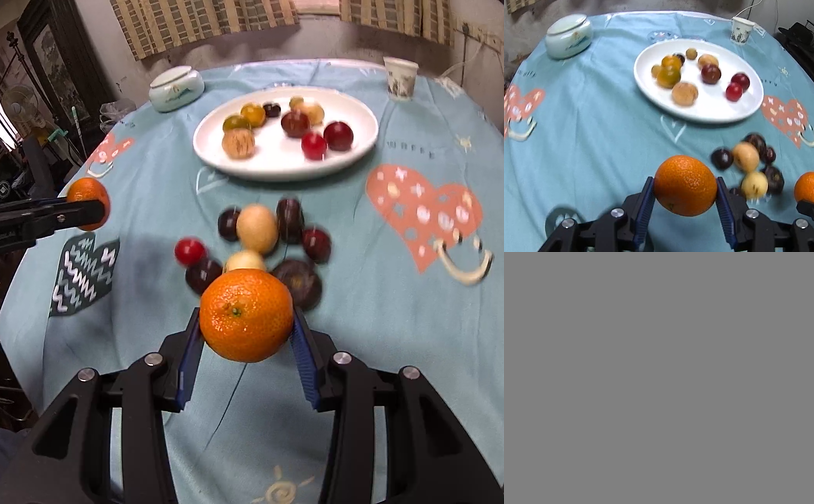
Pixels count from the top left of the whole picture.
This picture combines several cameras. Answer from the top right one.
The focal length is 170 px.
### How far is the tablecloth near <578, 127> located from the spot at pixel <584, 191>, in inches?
approx 4.1 inches

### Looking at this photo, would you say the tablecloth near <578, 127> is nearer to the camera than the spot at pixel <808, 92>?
yes

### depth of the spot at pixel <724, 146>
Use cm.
Its depth is about 24.7 centimeters.

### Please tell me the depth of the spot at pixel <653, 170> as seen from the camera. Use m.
The spot at pixel <653, 170> sits about 0.224 meters away.

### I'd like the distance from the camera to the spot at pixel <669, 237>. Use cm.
It's roughly 17.4 centimeters from the lens.

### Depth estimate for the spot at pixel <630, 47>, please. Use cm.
It's roughly 39.4 centimeters from the lens.

